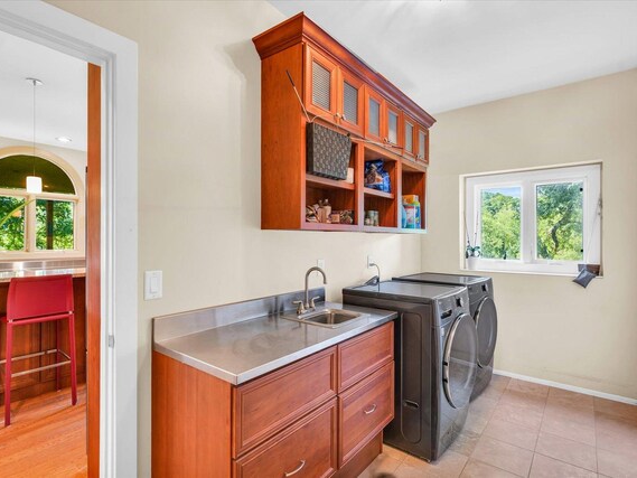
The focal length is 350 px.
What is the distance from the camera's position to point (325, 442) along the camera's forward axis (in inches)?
60.7

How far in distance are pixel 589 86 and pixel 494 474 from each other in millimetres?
2911

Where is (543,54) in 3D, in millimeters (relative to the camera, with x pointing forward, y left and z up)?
(2485, -1565, 1286)

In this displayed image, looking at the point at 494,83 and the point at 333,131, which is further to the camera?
the point at 494,83

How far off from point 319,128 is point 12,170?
207 inches

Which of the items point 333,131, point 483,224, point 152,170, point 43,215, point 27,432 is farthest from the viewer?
point 43,215

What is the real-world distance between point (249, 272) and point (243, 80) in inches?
39.6

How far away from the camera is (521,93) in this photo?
3.10 meters

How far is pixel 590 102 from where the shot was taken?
2842 mm

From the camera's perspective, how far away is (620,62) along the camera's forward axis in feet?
8.49

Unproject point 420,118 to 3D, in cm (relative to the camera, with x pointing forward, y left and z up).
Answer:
(283, -81, 96)

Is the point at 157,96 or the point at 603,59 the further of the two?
the point at 603,59

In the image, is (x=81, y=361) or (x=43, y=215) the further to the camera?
(x=43, y=215)

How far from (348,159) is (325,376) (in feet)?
3.76

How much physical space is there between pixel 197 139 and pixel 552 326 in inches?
124

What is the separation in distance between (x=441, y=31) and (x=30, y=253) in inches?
230

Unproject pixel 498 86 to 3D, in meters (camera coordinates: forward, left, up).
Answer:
(2.99, -1.51, 1.28)

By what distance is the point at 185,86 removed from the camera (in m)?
1.59

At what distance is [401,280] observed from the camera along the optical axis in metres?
2.97

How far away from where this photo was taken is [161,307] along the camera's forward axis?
1.51m

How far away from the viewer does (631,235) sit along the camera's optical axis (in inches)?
105

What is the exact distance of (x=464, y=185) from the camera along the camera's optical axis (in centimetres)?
353

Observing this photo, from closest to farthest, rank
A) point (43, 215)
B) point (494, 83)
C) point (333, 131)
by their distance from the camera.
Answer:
point (333, 131)
point (494, 83)
point (43, 215)
